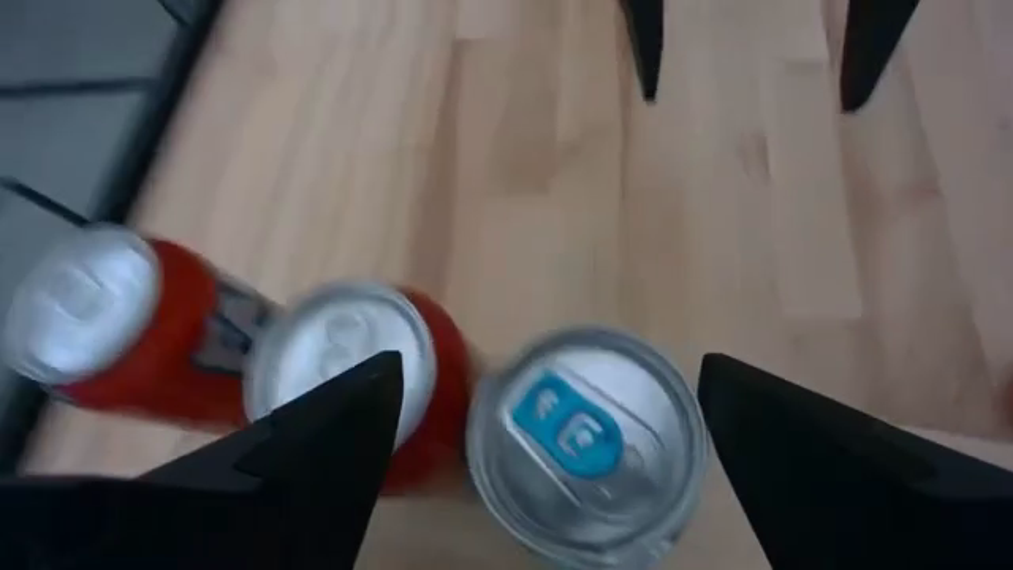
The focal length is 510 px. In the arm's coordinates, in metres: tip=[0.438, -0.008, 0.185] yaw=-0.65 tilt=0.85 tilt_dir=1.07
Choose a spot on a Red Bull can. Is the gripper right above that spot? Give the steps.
Red Bull can: pixel (586, 436)
Going straight down, the gripper lands at: (561, 391)
Gap right in the image ~ 0.005 m
Gap up in the image ~ -0.010 m
Image right, in the arm's axes = (cos(yaw), sin(yaw)) = (cos(-0.65), sin(-0.65)) = (0.796, -0.605)
Image up, in the arm's axes = (-sin(yaw), cos(yaw)) = (0.605, 0.796)
Move = gap right * image right + gap up * image up = 0.005 * (0.796, -0.605) + (-0.010) * (0.605, 0.796) = (-0.002, -0.011) m
New position = tip + move = (0.438, -0.008) + (-0.002, -0.011) = (0.436, -0.019) m
Length of the move = sqrt((-0.002)**2 + (-0.011)**2) = 0.011 m
Lined up (within 0.02 m)? 0.011 < 0.02, so yes
